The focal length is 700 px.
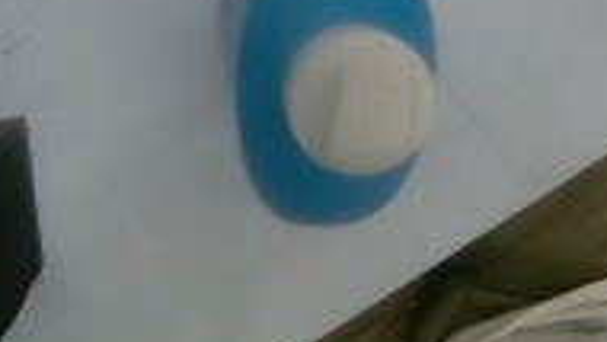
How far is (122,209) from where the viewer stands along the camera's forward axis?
352 mm

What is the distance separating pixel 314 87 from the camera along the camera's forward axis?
14.8 cm

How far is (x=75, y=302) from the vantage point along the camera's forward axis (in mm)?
366

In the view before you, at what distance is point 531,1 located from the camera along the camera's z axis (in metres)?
0.350

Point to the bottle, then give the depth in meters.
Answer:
(333, 84), 0.145 meters

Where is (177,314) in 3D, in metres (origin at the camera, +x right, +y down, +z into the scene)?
(-0.069, 0.077, 0.380)

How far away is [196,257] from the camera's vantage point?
1.211ft

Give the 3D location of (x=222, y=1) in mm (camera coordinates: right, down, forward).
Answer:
(-39, -80, 322)

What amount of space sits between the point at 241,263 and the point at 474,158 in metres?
0.136

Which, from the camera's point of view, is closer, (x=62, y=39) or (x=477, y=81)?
(x=62, y=39)

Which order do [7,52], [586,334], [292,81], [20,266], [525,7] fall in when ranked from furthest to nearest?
[586,334]
[525,7]
[7,52]
[292,81]
[20,266]

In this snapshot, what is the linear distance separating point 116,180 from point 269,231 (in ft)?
0.277

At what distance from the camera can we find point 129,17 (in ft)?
1.041

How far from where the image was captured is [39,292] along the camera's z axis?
0.361 meters

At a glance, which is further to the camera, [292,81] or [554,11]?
[554,11]

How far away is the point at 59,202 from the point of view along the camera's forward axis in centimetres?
34.5

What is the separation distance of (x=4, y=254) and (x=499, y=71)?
1.018ft

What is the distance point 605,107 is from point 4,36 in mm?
309
